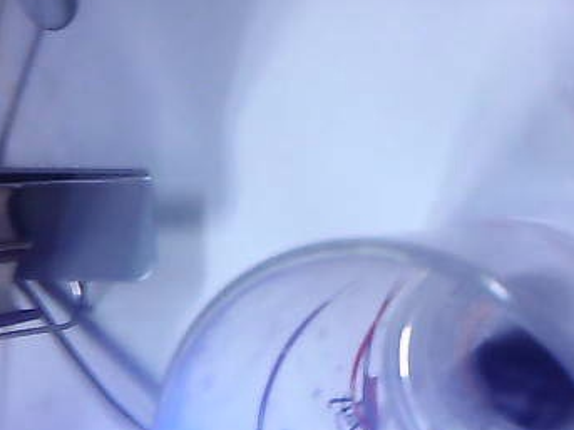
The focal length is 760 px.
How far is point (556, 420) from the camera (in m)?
0.186
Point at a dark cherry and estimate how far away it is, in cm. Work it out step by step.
Location: (527, 382)
Endpoints: (496, 409), (558, 360)
Apparent size = sqrt((558 - 496)**2 + (409 - 360)**2) = 79 px
True size ~ 2.0 cm
Depth = focal length * true size / apparent size = 760 * 2.0 / 79 = 19.2 cm
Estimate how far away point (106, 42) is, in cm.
23.8
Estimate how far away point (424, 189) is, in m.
0.199
